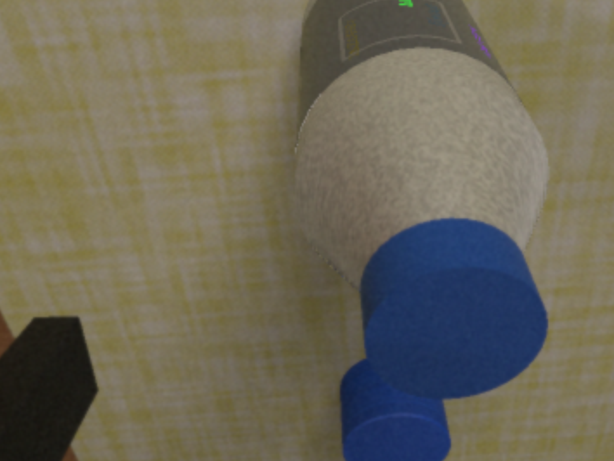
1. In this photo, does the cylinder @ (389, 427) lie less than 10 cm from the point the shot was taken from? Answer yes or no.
No.
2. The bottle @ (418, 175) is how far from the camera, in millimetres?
115 mm.
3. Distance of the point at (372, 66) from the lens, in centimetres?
13.4 cm.
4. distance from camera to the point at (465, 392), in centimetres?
11.3 cm.
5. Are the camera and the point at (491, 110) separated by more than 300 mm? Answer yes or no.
No.
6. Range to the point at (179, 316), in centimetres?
29.4 cm.
